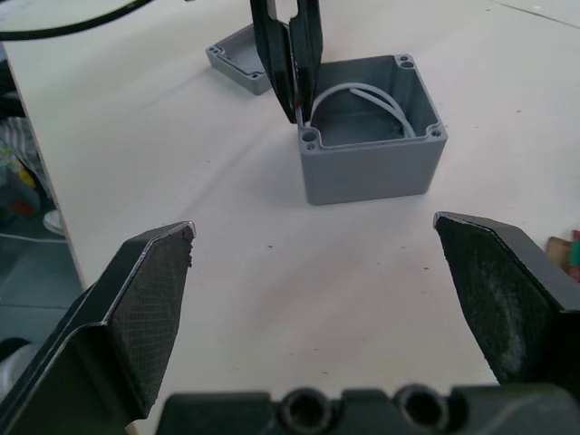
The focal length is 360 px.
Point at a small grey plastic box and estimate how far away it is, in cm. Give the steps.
Location: (357, 156)
Edge pixels: (299, 136), (441, 120)
Apparent size = sqrt((441 - 299)**2 + (136 - 120)**2) = 143 px
Physical size ~ 6.9 cm
Depth = focal length * physical size / apparent size = 360 * 6.9 / 143 = 17.4 cm
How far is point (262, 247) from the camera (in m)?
0.191
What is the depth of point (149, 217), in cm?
21.8
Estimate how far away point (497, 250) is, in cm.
7.3
